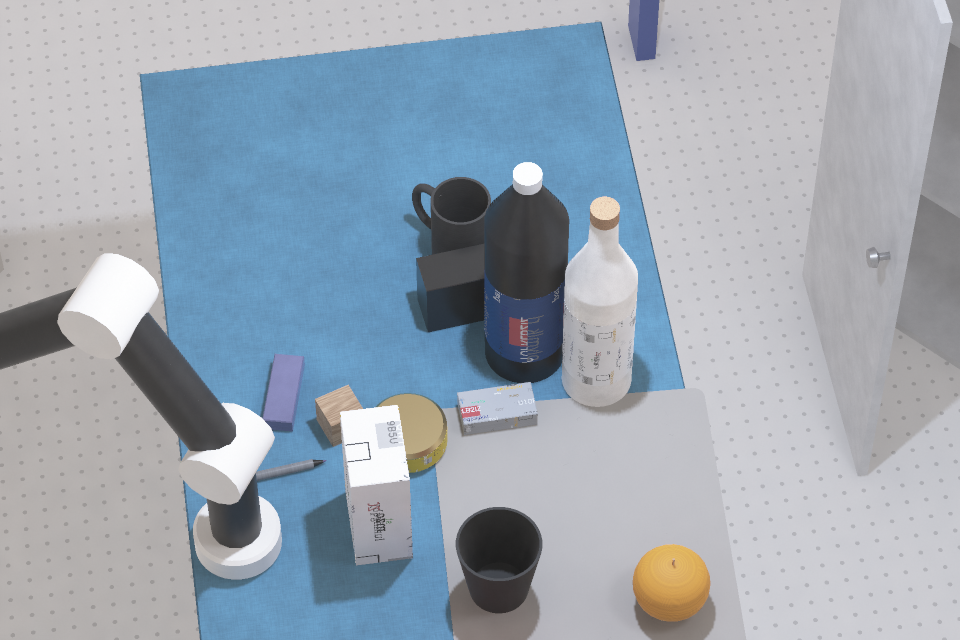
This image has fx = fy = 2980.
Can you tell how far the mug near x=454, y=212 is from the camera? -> Around 3.33 m.
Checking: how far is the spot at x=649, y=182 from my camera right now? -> Around 4.51 m.
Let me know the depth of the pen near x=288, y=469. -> Around 3.17 m.
